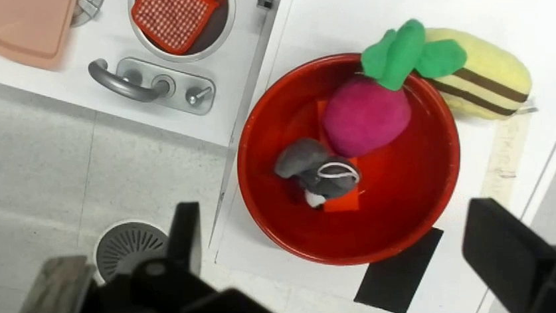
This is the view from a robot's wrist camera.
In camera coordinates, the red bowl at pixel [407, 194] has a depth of 0.399 meters.
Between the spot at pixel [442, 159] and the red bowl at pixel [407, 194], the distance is 0.046 meters.
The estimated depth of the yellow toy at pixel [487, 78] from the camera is 0.355 meters.
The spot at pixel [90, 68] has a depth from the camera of 0.631 meters.
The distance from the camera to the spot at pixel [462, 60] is 0.335 meters.
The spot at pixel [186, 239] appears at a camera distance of 0.128 meters.
